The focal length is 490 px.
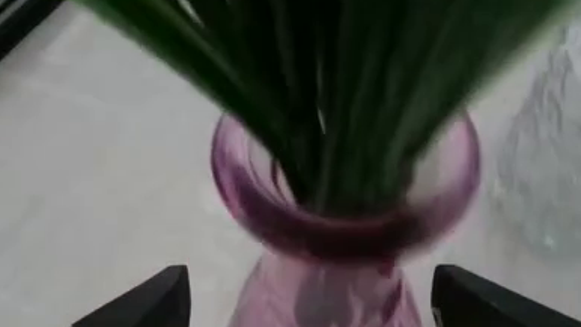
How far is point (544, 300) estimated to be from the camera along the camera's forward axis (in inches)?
8.42

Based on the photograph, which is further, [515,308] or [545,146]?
[545,146]

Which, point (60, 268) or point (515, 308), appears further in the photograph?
point (60, 268)

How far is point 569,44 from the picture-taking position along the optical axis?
174mm

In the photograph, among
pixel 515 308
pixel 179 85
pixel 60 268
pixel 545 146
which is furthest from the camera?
pixel 179 85

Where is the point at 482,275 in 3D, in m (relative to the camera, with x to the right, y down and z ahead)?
(0.088, 0.051, 0.223)

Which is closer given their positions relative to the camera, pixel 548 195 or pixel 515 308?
pixel 515 308

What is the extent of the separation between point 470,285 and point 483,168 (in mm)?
179

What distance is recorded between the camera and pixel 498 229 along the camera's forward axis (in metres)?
0.238

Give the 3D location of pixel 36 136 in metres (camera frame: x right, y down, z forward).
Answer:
(-0.155, -0.017, 0.291)

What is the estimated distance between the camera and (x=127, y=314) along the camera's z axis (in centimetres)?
7.7

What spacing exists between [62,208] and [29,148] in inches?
2.15

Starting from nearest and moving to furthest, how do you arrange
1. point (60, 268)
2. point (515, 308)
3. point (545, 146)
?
point (515, 308) < point (545, 146) < point (60, 268)

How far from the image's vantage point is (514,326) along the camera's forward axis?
76 mm

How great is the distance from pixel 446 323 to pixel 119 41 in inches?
12.34

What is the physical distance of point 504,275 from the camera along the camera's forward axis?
0.730ft

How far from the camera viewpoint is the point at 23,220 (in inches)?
9.95

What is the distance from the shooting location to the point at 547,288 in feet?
0.713

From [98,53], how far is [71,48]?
22mm

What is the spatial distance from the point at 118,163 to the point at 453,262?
18.7 centimetres

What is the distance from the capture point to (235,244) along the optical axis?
239 mm

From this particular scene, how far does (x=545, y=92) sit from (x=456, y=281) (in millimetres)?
119

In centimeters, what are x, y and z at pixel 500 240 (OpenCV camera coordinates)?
(10.0, 3.7, 23.4)
